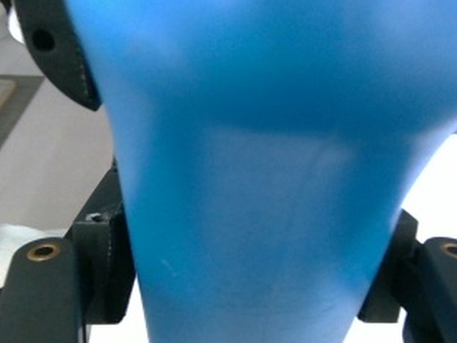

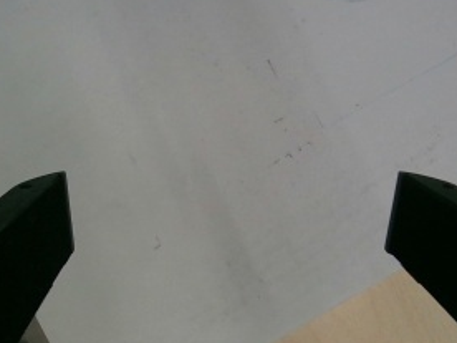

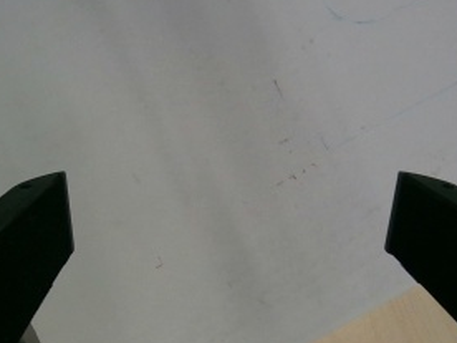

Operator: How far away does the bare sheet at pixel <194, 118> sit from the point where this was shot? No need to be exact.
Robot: 26 cm
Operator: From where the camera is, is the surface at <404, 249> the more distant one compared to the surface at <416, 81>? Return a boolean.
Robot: false
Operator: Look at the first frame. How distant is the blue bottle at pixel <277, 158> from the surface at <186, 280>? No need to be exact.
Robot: 3 cm
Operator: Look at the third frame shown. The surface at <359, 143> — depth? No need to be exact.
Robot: 28 cm
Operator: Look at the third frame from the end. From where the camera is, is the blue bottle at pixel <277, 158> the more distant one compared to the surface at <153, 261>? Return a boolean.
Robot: false
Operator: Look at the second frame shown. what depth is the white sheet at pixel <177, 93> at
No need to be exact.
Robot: 26 cm
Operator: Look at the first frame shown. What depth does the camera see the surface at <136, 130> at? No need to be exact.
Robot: 5 cm
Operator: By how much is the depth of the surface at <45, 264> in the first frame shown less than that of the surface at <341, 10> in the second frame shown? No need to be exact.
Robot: 22 cm
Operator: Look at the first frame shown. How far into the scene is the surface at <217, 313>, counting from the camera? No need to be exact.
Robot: 7 cm
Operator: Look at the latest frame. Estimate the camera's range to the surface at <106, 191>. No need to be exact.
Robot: 26 cm
